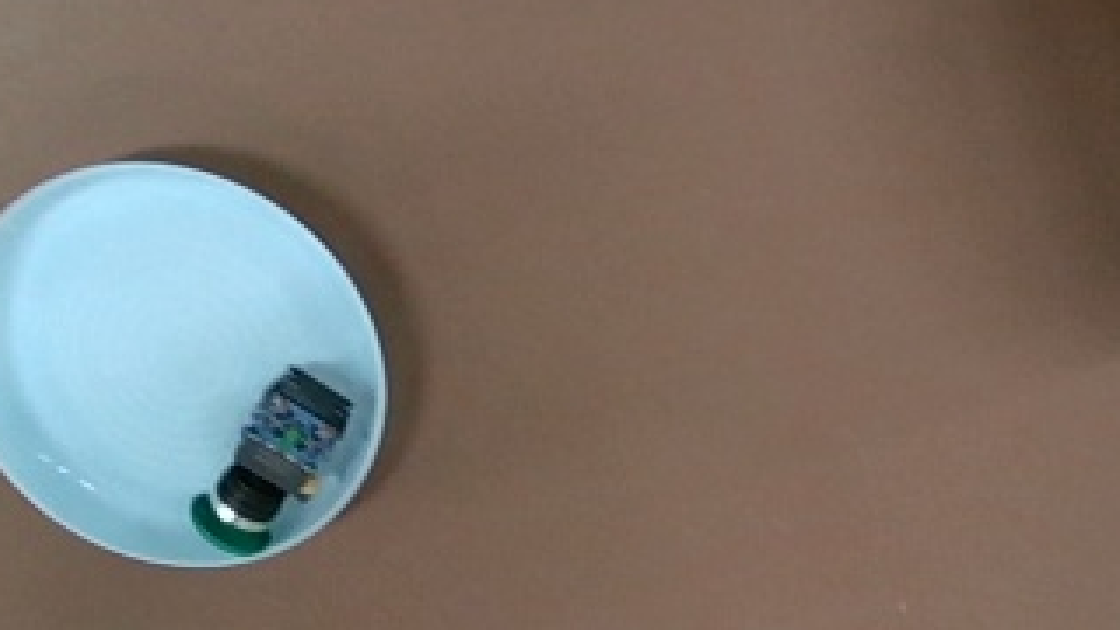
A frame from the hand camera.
Swinging the camera left or right: which one points it more away from the green knob? Right.
If a crop mistakenly cut the green knob out of the photo, which half was removed, left or right? Left.
